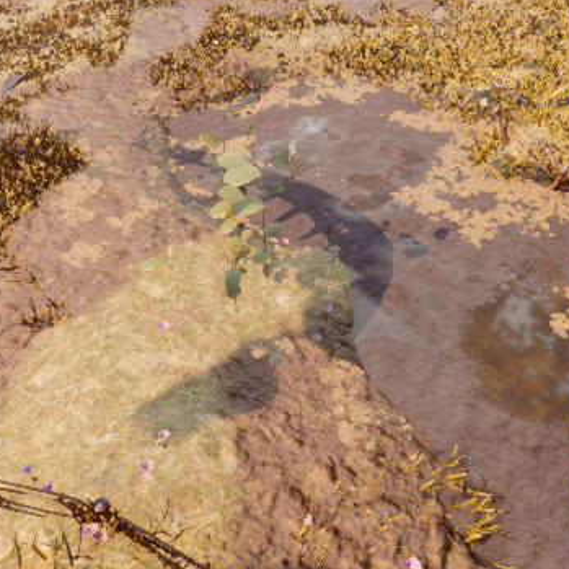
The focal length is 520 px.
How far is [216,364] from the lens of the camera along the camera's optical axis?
26.8 feet

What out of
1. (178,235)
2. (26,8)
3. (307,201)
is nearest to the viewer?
(178,235)

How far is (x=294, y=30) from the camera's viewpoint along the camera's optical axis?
750 inches

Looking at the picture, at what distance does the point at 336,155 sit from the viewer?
1363 cm

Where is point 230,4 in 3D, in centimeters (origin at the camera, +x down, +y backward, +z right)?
(-1072, -2196, -204)

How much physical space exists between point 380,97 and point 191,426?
12373 millimetres

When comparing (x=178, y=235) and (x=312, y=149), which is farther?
(x=312, y=149)

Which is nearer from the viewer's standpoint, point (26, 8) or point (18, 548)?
point (18, 548)

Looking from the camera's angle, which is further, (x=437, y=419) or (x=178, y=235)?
(x=178, y=235)

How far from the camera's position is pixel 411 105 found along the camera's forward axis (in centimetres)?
1541

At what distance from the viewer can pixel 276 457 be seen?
273 inches

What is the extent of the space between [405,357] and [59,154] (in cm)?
949

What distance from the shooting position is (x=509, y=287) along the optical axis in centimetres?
954

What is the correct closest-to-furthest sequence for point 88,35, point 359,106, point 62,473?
1. point 62,473
2. point 359,106
3. point 88,35

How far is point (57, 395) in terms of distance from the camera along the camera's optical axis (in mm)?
7652

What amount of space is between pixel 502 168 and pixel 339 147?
4.04 metres

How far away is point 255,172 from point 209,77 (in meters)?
10.1

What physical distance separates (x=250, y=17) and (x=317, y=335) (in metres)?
15.2

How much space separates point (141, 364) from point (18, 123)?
10056 mm

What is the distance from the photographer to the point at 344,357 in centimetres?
844

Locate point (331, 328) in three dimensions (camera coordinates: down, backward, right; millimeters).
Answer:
(799, -8948, 829)

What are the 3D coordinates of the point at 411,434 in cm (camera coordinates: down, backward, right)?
(216, -717, 182)

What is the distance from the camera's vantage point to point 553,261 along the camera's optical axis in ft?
32.9
